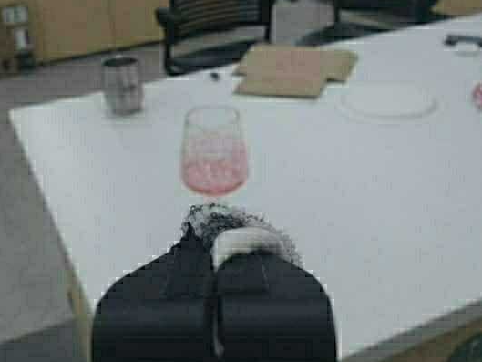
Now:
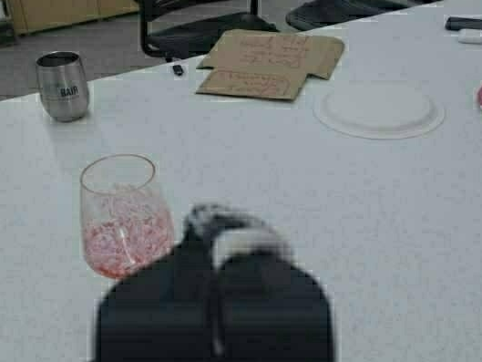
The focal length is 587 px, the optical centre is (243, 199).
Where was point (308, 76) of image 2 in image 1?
[327, 79]
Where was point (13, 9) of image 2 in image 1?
[34, 38]
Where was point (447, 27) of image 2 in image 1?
[446, 41]
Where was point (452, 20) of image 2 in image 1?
[451, 35]
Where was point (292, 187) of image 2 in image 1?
[323, 160]
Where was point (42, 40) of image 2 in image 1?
[60, 68]
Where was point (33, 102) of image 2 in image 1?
[93, 101]
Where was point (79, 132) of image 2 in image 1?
[137, 123]
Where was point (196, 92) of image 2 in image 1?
[233, 93]
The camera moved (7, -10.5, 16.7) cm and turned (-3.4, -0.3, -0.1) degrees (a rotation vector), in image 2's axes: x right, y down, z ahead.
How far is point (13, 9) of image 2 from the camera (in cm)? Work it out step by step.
Same point in image 1: (34, 38)
Lens distortion: small
Without the rotation = (34, 38) rotated by (3.4, 0.3, 0.1) degrees = (34, 0)
Disparity in x = 34 - 13 = 21 px
Pixels from centre = 34 - 243 = -209 px
Depth = (focal length * move right - pixels from centre * move ahead) / disparity = (587 * 7 - (-209) * 16.7) / 21 = (4109 - (-3490.3)) / 21 = 7599.3 / 21 = 361.9 cm
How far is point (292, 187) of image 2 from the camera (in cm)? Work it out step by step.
Same point in image 1: (323, 160)
Lens distortion: small
Without the rotation = (323, 160) rotated by (3.4, 0.3, 0.1) degrees = (327, 125)
Disparity in y = 125 - 187 = -62 px
Pixels from centre = 125 - 199 = -74 px
Depth = (focal length * move down - pixels from centre * move ahead) / disparity = (587 * (-10.5) - (-74) * 16.7) / (-62) = (-6163.5 - (-1235.8)) / (-62) = -4927.7 / (-62) = 79.5 cm
